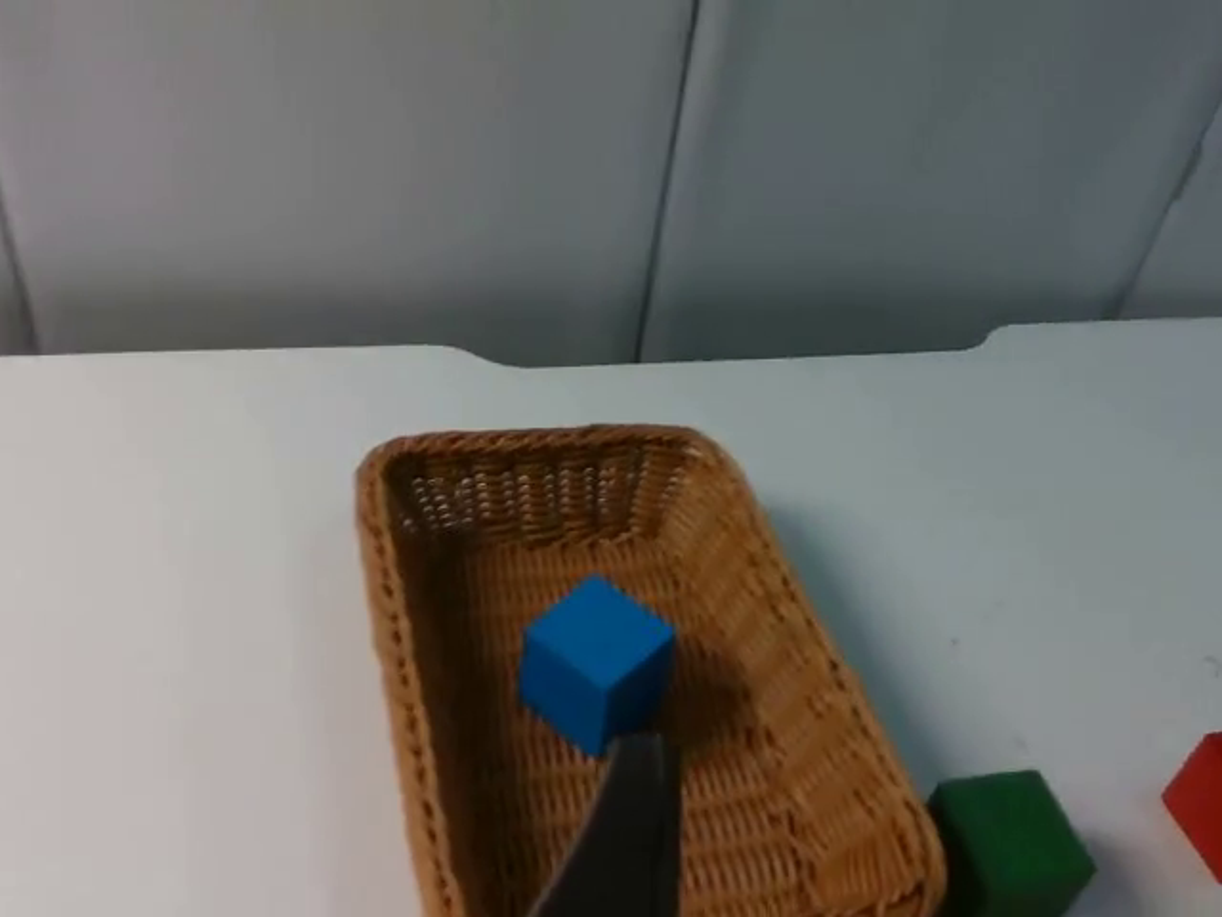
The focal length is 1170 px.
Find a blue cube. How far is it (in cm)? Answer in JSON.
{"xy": [596, 658], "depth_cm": 51.0}
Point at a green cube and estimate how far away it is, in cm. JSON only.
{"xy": [1016, 854], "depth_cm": 47.9}
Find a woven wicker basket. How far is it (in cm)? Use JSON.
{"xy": [482, 524], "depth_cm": 63.0}
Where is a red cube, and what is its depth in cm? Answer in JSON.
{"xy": [1194, 793], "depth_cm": 55.3}
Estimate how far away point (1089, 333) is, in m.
0.92
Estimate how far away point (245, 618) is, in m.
0.59
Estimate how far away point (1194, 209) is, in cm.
91.1
